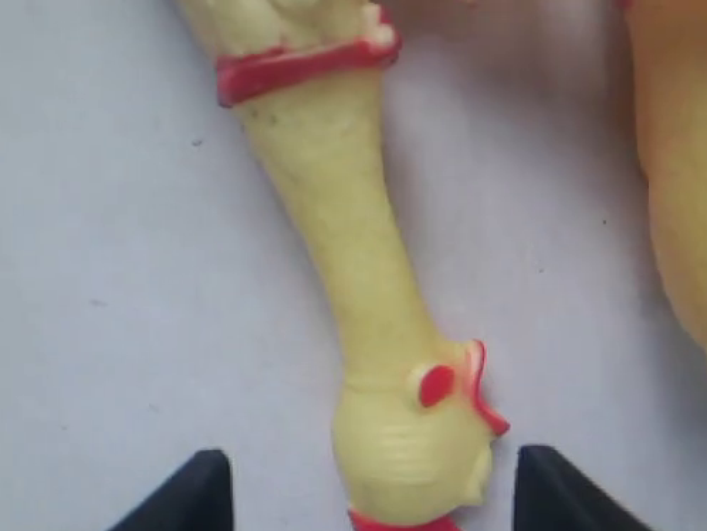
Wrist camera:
Forward distance along the tool axis, fingertips to the rubber chicken located at [298, 63], in mm? Tell me briefly. Answer: 75mm or so.
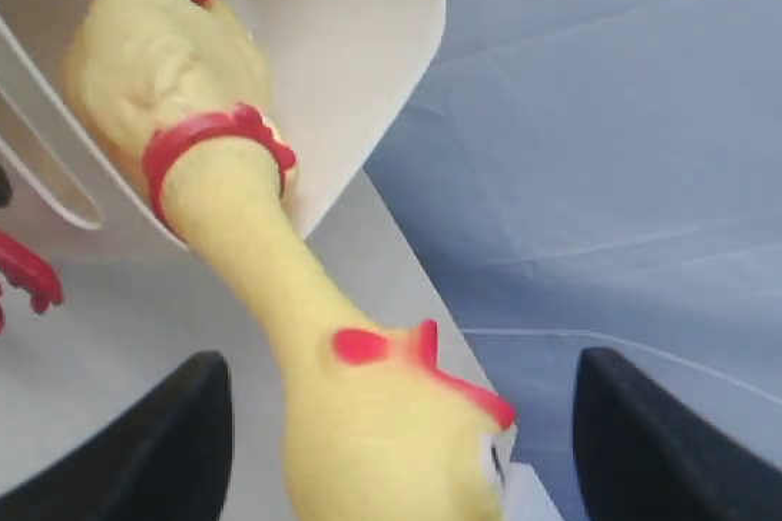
Forward distance along the tool axis, fingertips to the rubber chicken located at [388, 457], in mm? Tell me briefly. Answer: 27mm or so.
